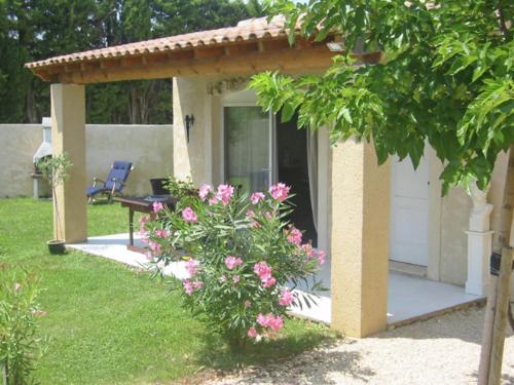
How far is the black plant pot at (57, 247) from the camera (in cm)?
1028.9
